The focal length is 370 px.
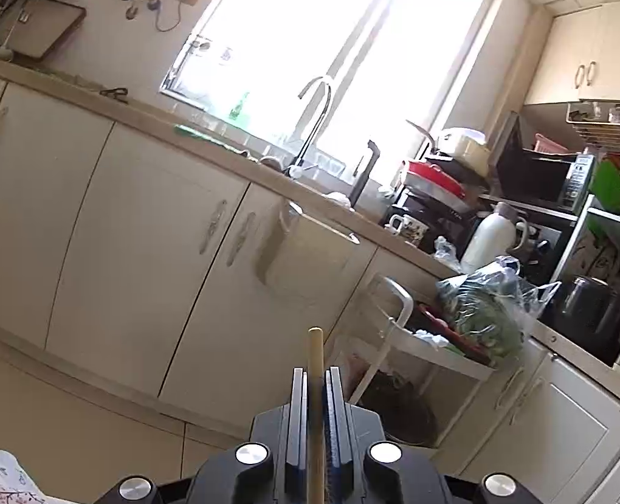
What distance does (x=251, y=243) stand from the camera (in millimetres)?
916

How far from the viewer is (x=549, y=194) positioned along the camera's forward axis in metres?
1.25

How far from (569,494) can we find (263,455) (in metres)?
0.85

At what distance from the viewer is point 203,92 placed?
1339 millimetres

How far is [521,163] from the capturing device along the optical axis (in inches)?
52.70

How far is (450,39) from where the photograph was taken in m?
1.54

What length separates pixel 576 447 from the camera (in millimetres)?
570

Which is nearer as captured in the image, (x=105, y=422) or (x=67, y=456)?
(x=67, y=456)

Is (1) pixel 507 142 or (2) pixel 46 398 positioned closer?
(2) pixel 46 398

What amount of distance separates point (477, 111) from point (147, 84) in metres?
1.42

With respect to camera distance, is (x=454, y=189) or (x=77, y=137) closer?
(x=77, y=137)

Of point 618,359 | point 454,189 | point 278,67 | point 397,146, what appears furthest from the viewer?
point 397,146

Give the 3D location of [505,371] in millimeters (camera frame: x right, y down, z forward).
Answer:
(515, 304, 851)

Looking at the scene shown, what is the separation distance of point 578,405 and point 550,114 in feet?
4.29

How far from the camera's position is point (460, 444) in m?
0.87

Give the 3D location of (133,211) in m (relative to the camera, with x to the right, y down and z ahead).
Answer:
(-0.424, -0.105, 0.832)

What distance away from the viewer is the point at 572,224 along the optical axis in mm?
1022

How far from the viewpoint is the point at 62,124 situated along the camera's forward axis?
738 mm

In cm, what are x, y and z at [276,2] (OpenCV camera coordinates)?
(-13.6, -106.1, 132.5)

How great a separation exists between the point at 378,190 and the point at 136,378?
1149mm

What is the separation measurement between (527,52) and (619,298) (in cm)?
133.1

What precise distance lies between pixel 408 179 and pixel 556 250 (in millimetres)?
583

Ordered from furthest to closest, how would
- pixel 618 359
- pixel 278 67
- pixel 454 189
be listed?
pixel 278 67 → pixel 454 189 → pixel 618 359
